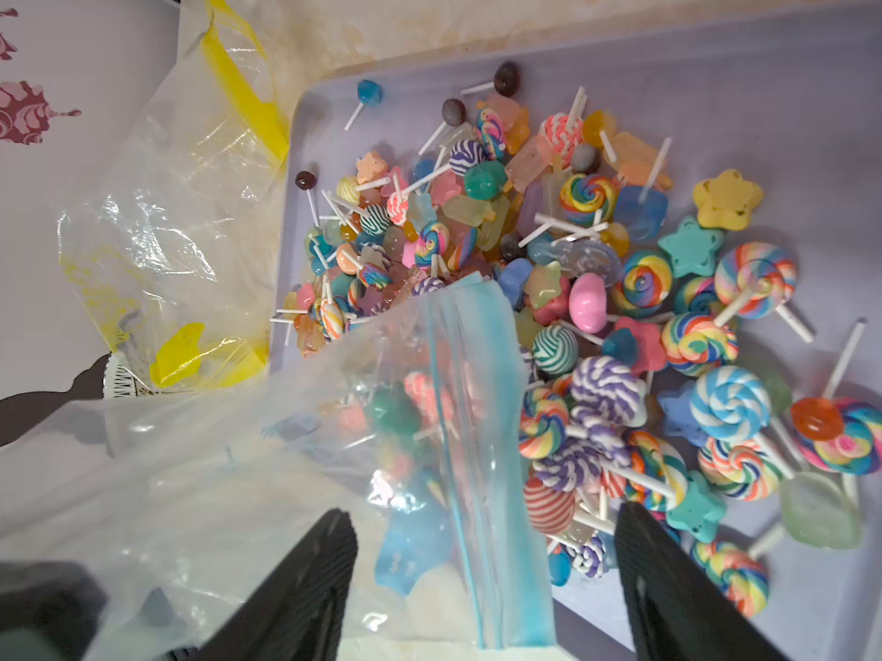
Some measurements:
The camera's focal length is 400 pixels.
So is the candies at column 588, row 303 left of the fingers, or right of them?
right
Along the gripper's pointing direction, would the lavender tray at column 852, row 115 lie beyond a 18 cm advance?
no
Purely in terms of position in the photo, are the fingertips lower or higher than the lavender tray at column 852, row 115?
lower
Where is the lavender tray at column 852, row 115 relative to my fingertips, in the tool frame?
right by 13.3 cm, up by 8.1 cm and forward by 9.7 cm
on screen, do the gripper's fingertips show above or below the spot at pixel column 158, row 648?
above
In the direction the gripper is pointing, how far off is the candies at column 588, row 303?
approximately 8.5 cm
